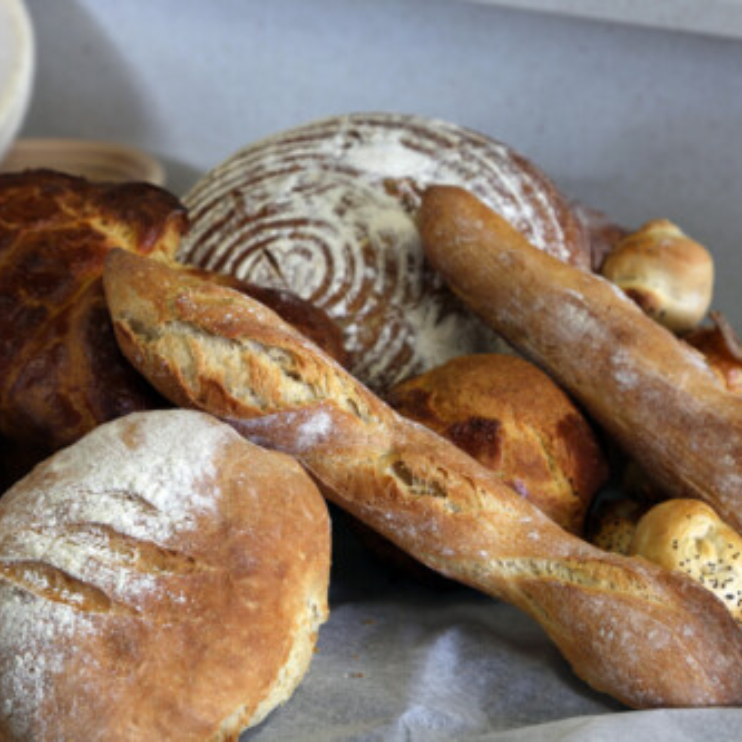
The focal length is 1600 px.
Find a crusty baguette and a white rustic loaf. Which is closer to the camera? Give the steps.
Crusty baguette: pixel (426, 491), depth ~ 79.2 cm
White rustic loaf: pixel (368, 230), depth ~ 95.6 cm
Compare the depths: 79.2 < 95.6
Closer to the camera: crusty baguette
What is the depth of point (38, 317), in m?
0.862
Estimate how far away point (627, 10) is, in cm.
109.3
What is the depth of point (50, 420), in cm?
84.2
